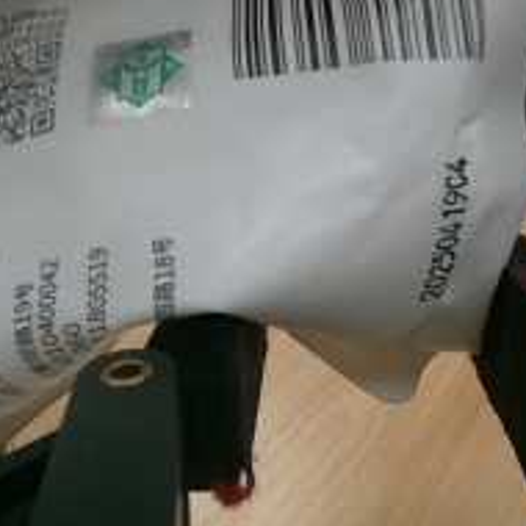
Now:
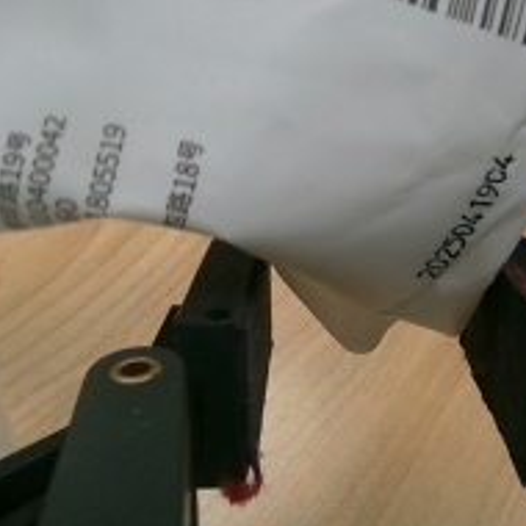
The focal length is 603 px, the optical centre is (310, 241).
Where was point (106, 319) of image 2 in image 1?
hidden
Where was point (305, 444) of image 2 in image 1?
[311, 525]
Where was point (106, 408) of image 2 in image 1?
on the gripper
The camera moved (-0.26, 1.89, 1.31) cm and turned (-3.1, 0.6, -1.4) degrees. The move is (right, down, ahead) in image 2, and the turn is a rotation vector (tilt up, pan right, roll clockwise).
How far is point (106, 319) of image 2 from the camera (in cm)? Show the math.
Match in image 1: hidden, so can't triangulate
Depth ≈ 22.2 cm
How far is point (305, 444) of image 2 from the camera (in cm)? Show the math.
Match in image 1: (311, 525)
Lens distortion: small
Without the rotation = (311, 525) rotated by (3.1, -0.6, 1.4) degrees = (298, 486)
Shift in y = 486 − 444 = 42 px
Pixels from centre = 486 − 241 = 245 px
Depth = (focal length × move down − pixels from centre × move ahead) ÷ shift = (603 × 1.89 − 245 × 1.31) ÷ 42 = (1139.67 − 320.95) ÷ 42 = 818.72 ÷ 42 = 19.5 cm
